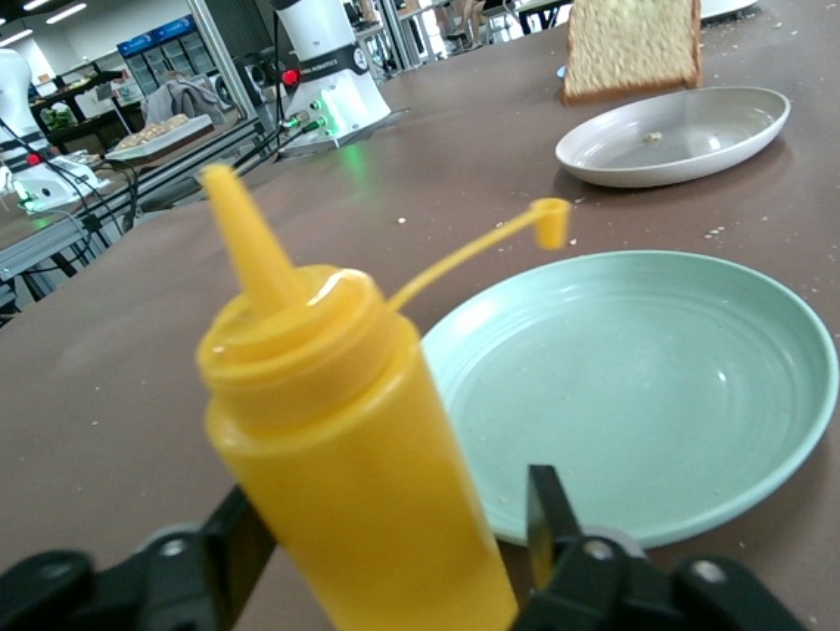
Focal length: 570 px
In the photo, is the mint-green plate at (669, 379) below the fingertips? no
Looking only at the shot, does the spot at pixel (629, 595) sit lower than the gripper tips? yes
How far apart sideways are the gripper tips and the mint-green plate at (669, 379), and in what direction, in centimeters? right by 11.9 centimeters
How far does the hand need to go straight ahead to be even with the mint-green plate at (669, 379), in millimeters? around 109 millimeters
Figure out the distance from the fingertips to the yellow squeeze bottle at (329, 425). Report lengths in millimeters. around 76 millimeters
